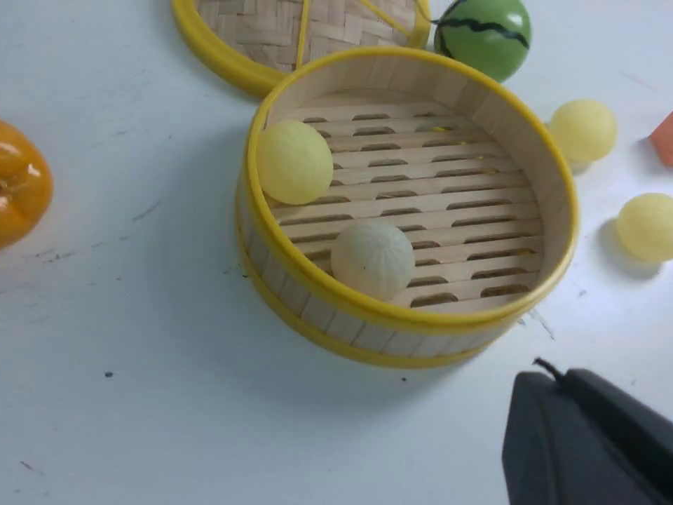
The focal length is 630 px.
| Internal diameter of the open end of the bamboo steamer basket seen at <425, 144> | 208 millimeters |
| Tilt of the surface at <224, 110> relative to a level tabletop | 0° |
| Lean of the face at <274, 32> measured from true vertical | 73° |
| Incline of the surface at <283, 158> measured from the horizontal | 21° |
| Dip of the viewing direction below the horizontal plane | 56° |
